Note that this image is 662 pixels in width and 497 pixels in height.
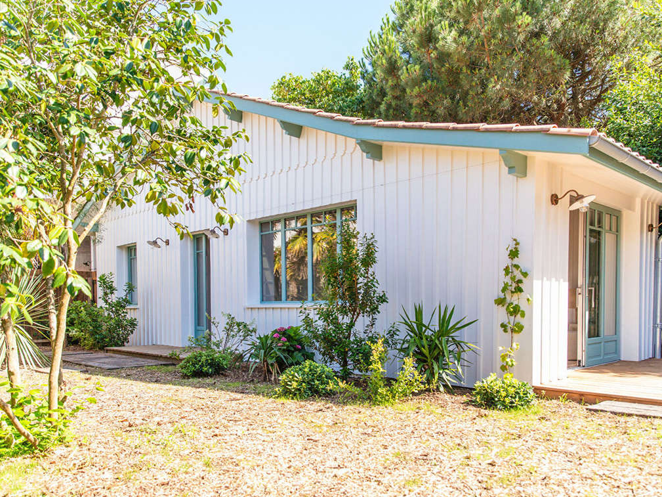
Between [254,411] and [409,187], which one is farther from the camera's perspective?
[409,187]

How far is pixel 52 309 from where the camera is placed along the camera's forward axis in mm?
4859

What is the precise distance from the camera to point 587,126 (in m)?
14.0

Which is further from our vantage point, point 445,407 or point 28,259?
point 445,407

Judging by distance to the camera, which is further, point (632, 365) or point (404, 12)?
point (404, 12)

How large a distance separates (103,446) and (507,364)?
149 inches

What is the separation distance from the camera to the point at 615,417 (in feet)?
16.8

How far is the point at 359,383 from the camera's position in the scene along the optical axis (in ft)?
23.2

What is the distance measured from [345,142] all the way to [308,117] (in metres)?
0.59

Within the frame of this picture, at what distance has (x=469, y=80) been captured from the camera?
521 inches

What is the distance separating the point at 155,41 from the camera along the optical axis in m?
4.67

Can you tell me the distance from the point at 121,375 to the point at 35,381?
109cm

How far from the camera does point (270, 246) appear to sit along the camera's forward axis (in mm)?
9506

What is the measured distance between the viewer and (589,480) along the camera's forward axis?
11.9 feet

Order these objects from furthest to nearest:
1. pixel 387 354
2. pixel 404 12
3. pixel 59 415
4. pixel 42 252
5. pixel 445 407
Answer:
1. pixel 404 12
2. pixel 387 354
3. pixel 445 407
4. pixel 59 415
5. pixel 42 252

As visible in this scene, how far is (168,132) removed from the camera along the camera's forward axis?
4755 mm

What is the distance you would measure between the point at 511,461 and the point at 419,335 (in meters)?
2.52

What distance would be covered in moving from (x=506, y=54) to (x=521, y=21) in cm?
78

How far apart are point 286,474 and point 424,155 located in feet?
14.3

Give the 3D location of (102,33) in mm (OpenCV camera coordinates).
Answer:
(-1731, -1623, 4521)

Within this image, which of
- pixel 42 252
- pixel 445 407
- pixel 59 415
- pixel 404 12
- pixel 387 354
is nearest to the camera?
pixel 42 252

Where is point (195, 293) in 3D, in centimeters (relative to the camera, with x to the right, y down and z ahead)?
(-257, 85, 1134)

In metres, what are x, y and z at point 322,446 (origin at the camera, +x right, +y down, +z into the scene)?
(-0.06, 1.50, 4.51)
